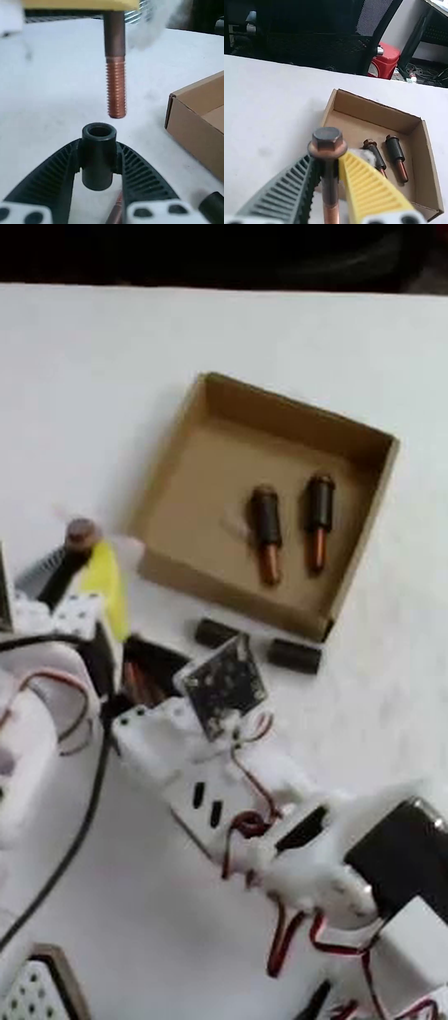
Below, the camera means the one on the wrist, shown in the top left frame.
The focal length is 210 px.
Where along the depth axis is the black sleeve @ column 99, row 156, counting from the camera? Roughly is fine. Answer: 0.12 m
What distance separates the point at column 53, row 165 from the camera? Roughly is fine. Answer: 0.10 m
How distant is the black sleeve @ column 99, row 156 from the point at column 162, row 62? Roughly is fine. Answer: 0.23 m
Tell me the distance between the camera and the point at column 47, row 172. Roughly is fine. Answer: 0.10 m
is the point at column 200, row 164 further away than 0.1 m from cam
Yes or no? Answer: yes
The point at column 162, row 62 is how far from the camera? Roughly is fine. Answer: 0.31 m
Which is closest to the camera between the point at column 139, row 160 and the point at column 222, row 80? Answer: the point at column 139, row 160
Could you estimate how far the point at column 185, row 217 is from the camera? Roughly is fine. Answer: 0.07 m
